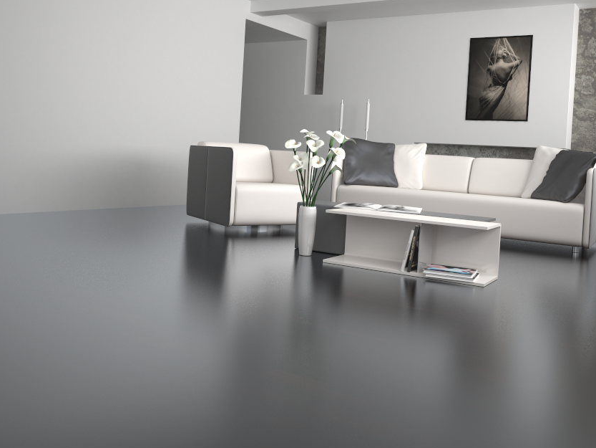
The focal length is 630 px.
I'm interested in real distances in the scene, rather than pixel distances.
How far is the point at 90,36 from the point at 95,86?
46 centimetres

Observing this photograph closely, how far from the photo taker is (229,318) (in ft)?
8.04

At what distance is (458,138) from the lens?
764cm

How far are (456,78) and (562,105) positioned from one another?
1305mm

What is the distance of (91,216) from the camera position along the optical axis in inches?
215

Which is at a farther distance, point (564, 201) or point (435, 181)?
point (435, 181)

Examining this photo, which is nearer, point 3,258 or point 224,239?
point 3,258

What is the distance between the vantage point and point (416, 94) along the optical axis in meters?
7.90

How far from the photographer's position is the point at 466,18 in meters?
7.46

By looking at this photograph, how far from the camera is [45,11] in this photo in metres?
5.38

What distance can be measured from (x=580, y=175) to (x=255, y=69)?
5656 mm

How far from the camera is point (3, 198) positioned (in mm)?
5321

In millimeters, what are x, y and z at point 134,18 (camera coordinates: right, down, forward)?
(-1633, -2043, 6189)

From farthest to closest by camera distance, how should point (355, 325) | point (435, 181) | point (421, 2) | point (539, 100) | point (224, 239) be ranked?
1. point (539, 100)
2. point (421, 2)
3. point (435, 181)
4. point (224, 239)
5. point (355, 325)

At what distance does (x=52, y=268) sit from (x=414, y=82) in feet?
19.0

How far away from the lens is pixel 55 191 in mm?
5715

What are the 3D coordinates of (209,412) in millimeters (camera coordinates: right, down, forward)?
(-215, 455, 1591)

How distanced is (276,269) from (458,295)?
99cm

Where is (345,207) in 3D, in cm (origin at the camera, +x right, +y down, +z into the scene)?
(30, -11, 398)

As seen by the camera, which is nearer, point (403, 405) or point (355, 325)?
point (403, 405)

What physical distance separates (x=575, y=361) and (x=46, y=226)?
380 cm

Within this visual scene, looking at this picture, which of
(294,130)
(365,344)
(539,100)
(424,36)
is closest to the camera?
(365,344)

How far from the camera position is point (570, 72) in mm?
6859
